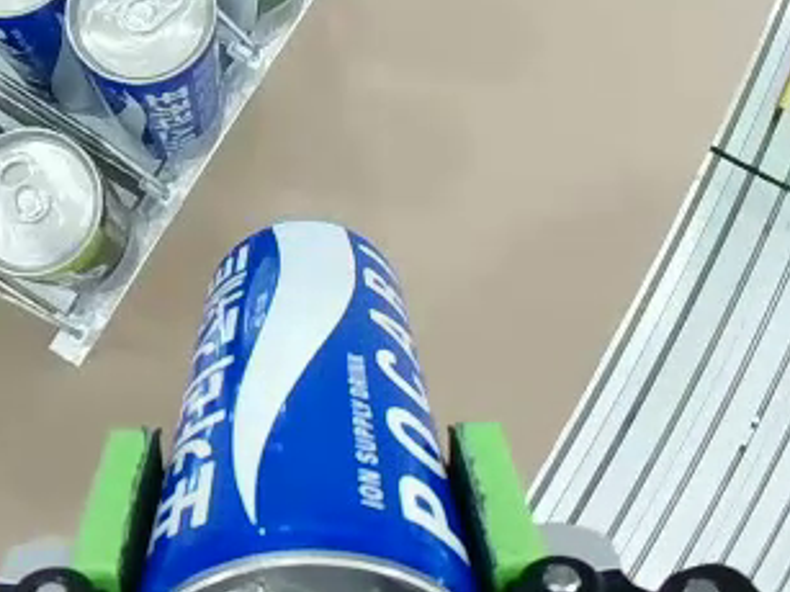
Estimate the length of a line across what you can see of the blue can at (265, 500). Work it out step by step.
Actual size ≈ 4.1 cm
Edges: (157, 510), (449, 485)
Apparent size = √((449 − 157)² + (510 − 485)²) = 293 px
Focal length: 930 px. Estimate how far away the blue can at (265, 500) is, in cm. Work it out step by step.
Depth = focal length × actual size / apparent size = 930 × 4.1 / 293 = 13.0 cm
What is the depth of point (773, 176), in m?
0.609
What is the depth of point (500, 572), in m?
0.109
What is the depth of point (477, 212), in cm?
45.3
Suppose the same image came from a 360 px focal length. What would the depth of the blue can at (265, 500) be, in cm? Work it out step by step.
Depth = focal length × actual size / apparent size = 360 × 4.1 / 293 = 5.0 cm
